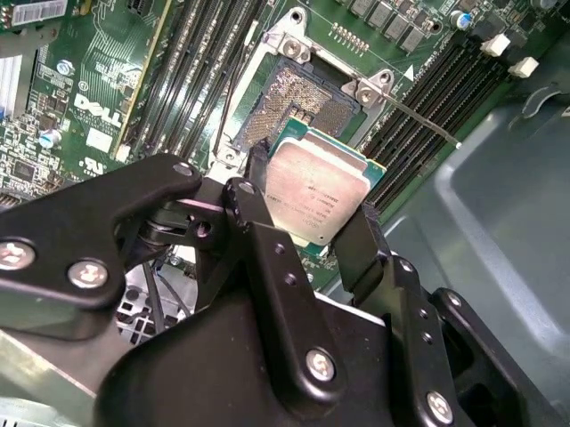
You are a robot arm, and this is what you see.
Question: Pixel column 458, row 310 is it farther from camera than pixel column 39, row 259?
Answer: yes

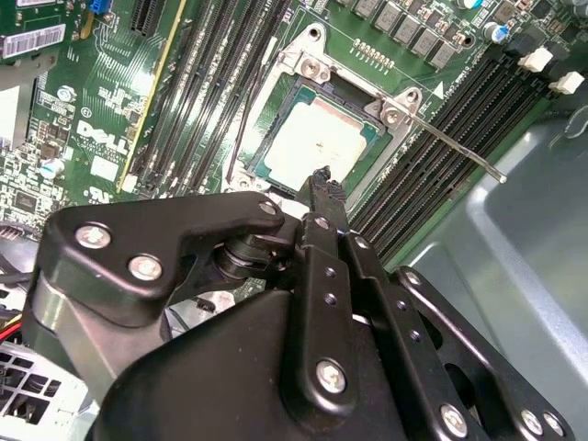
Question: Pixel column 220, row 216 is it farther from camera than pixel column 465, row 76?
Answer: no

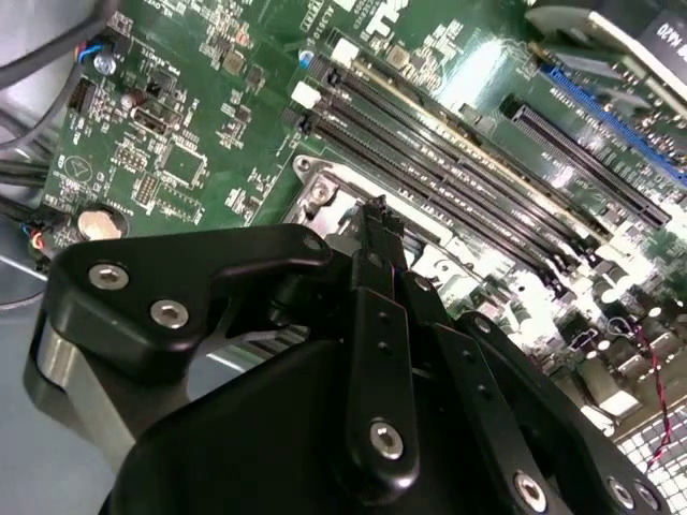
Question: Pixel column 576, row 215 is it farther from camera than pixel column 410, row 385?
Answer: yes

